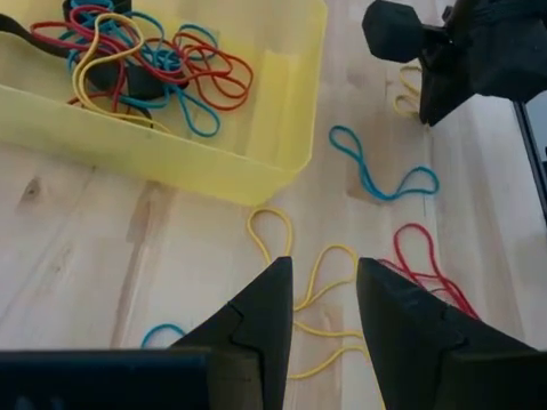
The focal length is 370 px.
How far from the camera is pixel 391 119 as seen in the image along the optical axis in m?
0.365

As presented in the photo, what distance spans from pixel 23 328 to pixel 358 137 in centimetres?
28.4

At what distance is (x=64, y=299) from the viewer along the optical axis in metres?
0.215

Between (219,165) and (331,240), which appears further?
(331,240)

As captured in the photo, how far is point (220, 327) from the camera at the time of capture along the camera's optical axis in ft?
0.213

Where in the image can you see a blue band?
(368, 183)

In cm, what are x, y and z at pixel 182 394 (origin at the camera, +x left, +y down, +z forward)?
(0.9, 1.8, 3.6)

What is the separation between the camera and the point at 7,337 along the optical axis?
20.0cm

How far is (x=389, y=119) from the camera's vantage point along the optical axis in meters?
0.364

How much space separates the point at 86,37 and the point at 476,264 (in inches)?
14.21

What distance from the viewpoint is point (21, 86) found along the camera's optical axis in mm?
263

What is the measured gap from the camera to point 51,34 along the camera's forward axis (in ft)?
0.942

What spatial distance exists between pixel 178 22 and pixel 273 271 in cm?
31.2

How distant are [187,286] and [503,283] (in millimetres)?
270

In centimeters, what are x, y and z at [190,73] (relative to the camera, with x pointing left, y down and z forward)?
(6.8, -10.8, 30.9)

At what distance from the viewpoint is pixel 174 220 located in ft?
0.834

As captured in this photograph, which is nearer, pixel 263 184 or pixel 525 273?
pixel 263 184

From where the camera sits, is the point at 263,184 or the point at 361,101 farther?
the point at 361,101
